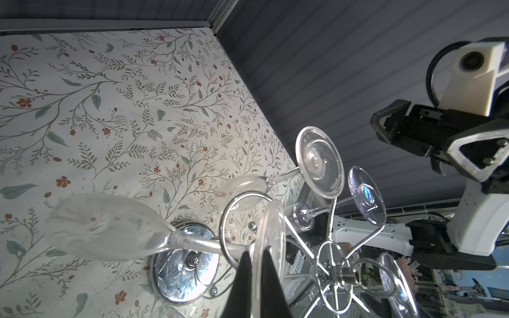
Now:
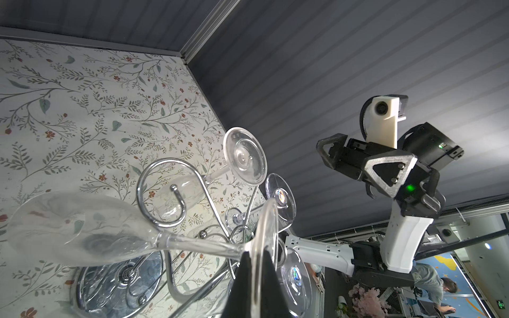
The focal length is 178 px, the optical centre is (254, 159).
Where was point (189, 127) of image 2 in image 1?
[226, 108]
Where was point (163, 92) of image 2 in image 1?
[198, 72]
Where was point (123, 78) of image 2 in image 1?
[160, 61]
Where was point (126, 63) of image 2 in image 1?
[160, 43]
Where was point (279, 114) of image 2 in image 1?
[321, 85]
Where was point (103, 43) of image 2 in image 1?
[135, 23]
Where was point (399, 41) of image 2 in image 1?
out of view
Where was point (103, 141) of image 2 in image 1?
[152, 133]
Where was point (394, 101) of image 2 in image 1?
moved
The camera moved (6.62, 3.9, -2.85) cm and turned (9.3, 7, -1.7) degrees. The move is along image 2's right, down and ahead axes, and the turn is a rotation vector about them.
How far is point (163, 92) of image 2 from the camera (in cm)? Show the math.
Same point in image 1: (198, 72)
Lens distortion: small, but non-square pixels can throw off triangulation
Estimated depth ≈ 60.1 cm
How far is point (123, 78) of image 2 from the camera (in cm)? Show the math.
Same point in image 1: (160, 61)
Lens distortion: small, but non-square pixels can throw off triangulation
Estimated depth ≈ 51.0 cm
